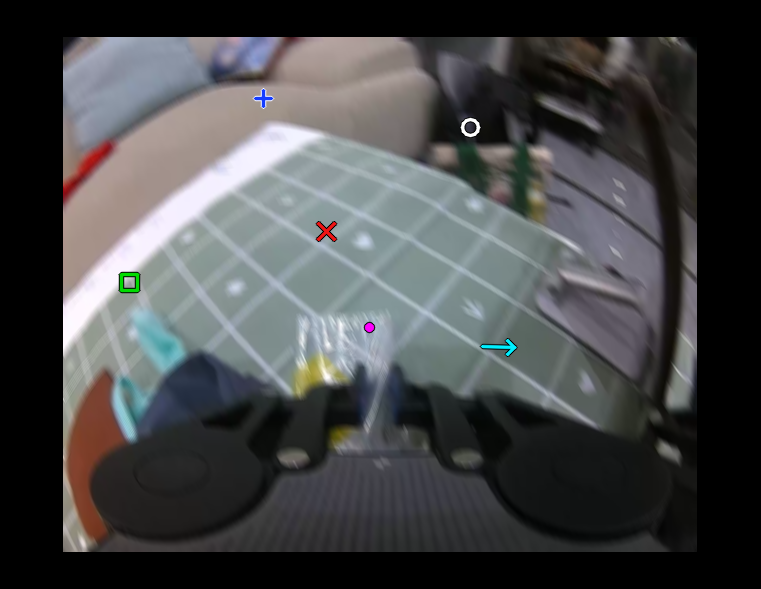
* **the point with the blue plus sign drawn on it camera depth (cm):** 45
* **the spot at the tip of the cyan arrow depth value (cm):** 17
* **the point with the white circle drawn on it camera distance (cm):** 60
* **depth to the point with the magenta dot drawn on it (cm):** 18
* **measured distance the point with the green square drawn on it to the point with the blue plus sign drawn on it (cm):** 46
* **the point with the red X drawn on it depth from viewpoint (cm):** 23
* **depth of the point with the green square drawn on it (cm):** 21
